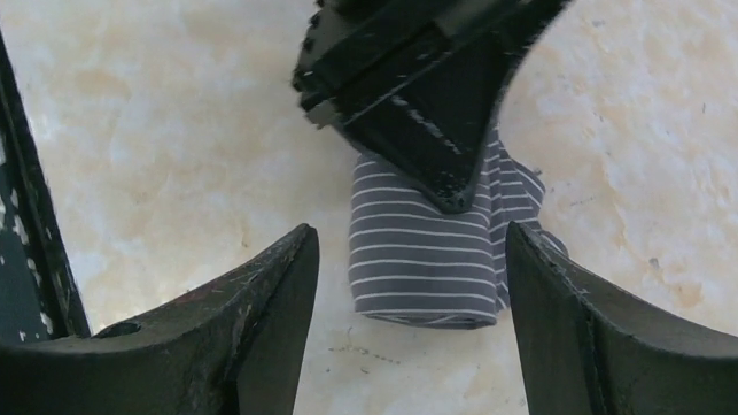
**Tell the distance of the fingers tips to the grey striped underwear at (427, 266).**
about 0.054 meters

